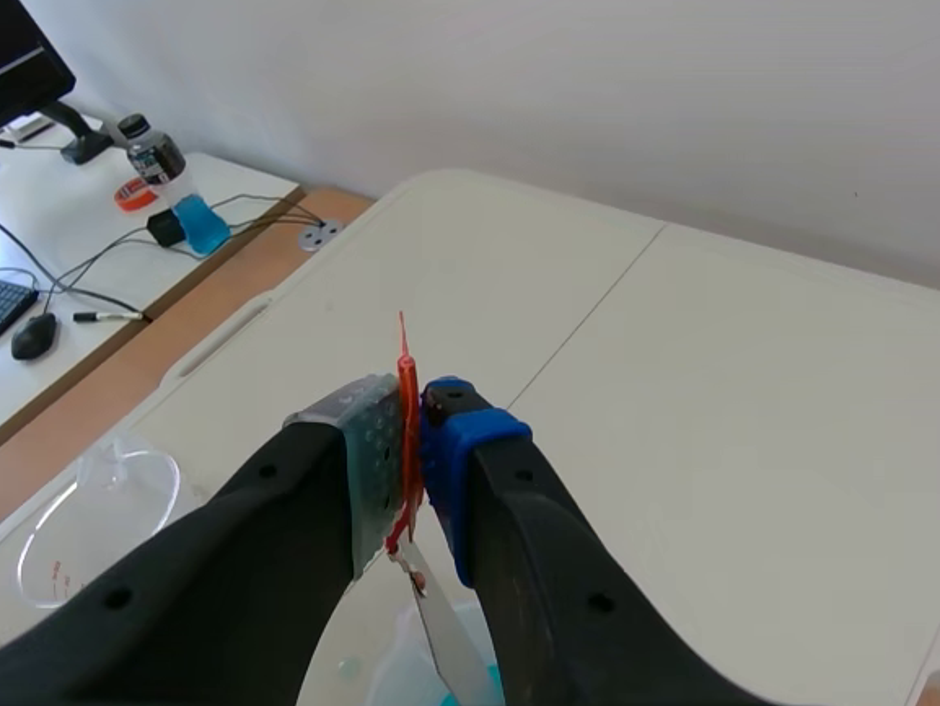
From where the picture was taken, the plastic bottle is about 92.9 centimetres away.
